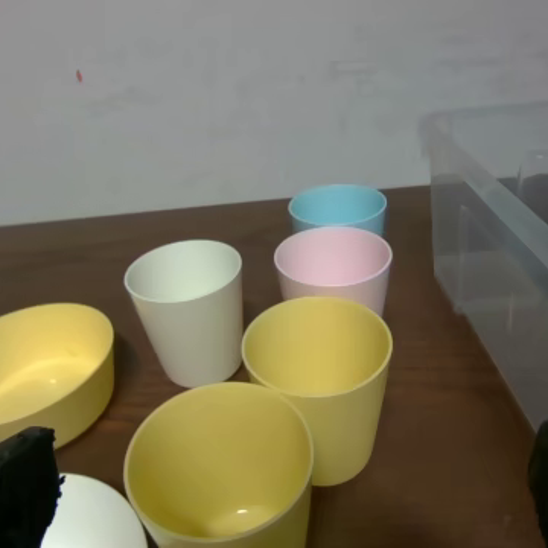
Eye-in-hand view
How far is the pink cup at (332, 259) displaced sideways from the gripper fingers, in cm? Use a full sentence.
The lateral offset of the pink cup at (332, 259) from the gripper fingertips is 3.5 cm right.
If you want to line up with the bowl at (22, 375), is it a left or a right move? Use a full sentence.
In this image, the bowl at (22, 375) sits on the gripper's left.
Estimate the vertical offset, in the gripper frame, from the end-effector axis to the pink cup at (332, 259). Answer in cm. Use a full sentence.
The up/down move of the end effector in its own frame that lines it up with the pink cup at (332, 259) is 7.5 cm down.
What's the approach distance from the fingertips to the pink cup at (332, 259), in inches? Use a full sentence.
Along the tool axis, the pink cup at (332, 259) sits beyond the tool tip by 10.0 in.
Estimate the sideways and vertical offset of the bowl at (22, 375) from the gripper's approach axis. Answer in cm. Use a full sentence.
In the tool frame, pointing the fingers straight at the bowl at (22, 375) calls for a shift of 19.6 cm left and 15.7 cm down.
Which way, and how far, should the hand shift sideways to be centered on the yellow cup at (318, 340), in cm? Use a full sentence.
Lining my fingers up with the yellow cup at (318, 340) takes a sideways move of 2.1 cm right.
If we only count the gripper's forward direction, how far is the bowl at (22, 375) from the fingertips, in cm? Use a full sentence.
The forward offset of the bowl at (22, 375) from the gripper's fingertips along the gripper's pointing direction is 22.6 cm.
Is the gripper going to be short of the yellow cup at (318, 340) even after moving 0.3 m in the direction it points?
no
